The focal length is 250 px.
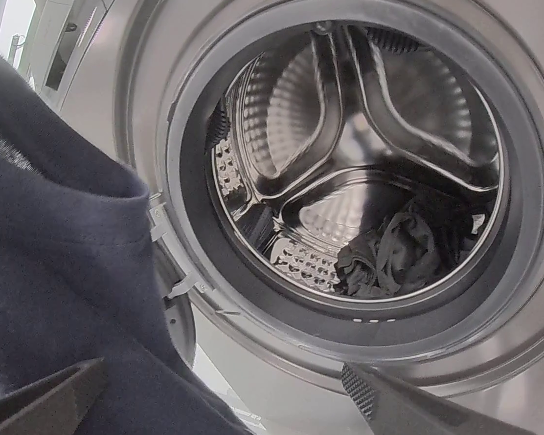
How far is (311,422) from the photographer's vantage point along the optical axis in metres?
0.380

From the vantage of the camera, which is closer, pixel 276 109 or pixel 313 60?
pixel 313 60

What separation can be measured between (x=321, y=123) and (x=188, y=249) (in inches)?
12.16

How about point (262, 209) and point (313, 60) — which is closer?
point (313, 60)

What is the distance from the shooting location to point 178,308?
0.286m

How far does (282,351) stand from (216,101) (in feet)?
1.014

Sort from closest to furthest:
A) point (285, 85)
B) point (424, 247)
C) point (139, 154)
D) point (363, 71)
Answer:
point (139, 154) → point (424, 247) → point (363, 71) → point (285, 85)

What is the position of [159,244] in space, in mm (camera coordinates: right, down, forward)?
(-139, 33, 294)

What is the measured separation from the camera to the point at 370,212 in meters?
0.472

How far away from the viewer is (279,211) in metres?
0.578

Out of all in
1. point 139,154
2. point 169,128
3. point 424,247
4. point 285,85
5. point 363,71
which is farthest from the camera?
point 285,85

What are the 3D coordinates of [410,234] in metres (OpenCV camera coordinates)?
(0.181, 0.020, 0.320)

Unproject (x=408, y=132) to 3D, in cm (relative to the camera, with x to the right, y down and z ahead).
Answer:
(21.7, -13.3, 38.1)

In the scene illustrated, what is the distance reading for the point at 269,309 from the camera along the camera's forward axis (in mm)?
298

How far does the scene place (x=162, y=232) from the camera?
0.945ft

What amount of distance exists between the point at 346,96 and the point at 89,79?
0.363 metres

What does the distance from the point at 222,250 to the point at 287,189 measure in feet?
0.913

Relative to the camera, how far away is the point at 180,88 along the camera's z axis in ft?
0.601

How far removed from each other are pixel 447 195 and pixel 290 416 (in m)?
0.474

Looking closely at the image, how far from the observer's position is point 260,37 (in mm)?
144

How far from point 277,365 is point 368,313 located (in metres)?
0.141

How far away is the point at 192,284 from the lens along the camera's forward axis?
1.003 feet
